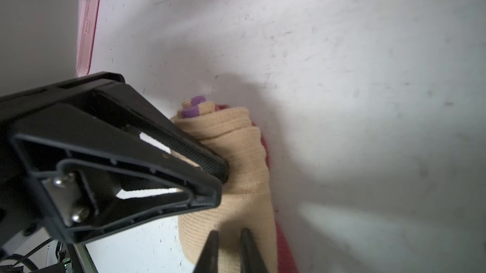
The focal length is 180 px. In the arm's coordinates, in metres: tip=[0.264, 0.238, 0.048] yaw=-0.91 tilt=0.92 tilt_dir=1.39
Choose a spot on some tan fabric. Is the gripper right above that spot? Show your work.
Tan fabric: pixel (238, 150)
Going straight down, the gripper lands at: (228, 237)
Gap right in the picture ≈ 0.009 m
Gap up in the picture ≈ 0.042 m
Picture right, in the arm's axes = (cos(yaw), sin(yaw)) = (cos(-0.91), sin(-0.91)) = (0.614, -0.790)
Picture up, in the arm's axes = (-sin(yaw), cos(yaw)) = (0.790, 0.614)
Move = gap right · picture right + gap up · picture up = 0.009 · (0.614, -0.790) + 0.042 · (0.790, 0.614) = (0.039, 0.019) m
New position = tip + move = (0.264, 0.238) + (0.039, 0.019) = (0.303, 0.257) m
Length of the move = √(0.039² + 0.019²) = 0.043 m
Lined up (within 0.02 m)? 0.043 ≥ 0.02, so no
